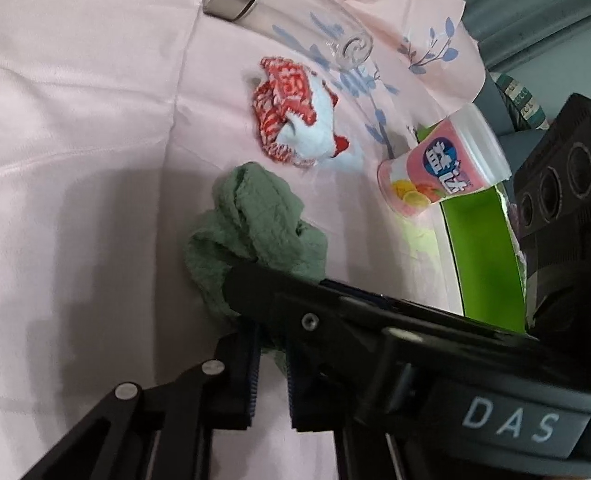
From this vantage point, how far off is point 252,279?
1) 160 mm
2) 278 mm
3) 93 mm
3

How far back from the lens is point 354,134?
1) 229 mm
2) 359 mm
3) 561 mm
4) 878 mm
1

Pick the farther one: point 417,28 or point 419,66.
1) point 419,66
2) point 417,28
1

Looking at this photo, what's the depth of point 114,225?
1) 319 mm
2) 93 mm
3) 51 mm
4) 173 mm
2

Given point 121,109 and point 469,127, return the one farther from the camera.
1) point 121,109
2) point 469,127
2

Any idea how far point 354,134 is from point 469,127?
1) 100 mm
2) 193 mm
1

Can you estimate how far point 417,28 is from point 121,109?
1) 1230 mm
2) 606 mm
2

